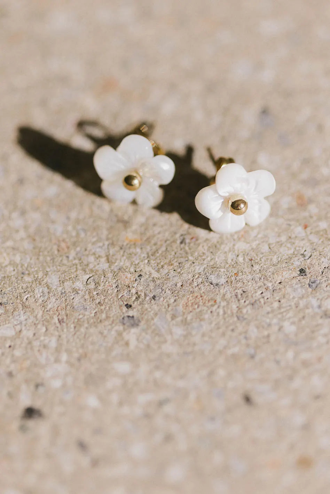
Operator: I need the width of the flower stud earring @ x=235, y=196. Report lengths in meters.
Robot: 0.011
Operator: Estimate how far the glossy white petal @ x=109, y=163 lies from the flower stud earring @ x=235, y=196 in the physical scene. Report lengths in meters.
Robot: 0.019
